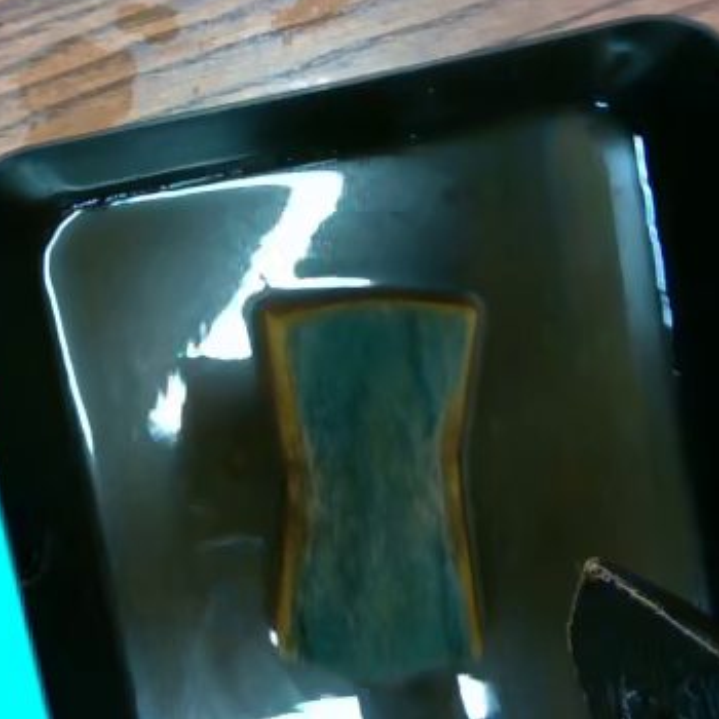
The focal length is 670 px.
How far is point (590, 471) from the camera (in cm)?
18.9
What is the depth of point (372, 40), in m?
0.188
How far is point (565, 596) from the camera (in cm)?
19.2
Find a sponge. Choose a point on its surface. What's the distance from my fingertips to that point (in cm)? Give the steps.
Where the fingertips would meet: pixel (263, 593), depth ~ 9.5 cm
Sponge: pixel (370, 475), depth ~ 16.7 cm
Forward = object depth - fingertip depth = 16.7 - 9.5 = 7.2 cm
Right of the fingertips ~ 2.7 cm
Down from the fingertips ~ -0.3 cm
Straight-line distance = sqrt(forward**2 + right**2 + down**2) = sqrt(7.2**2 + 2.7**2 + (-0.3)**2) = 7.7 cm
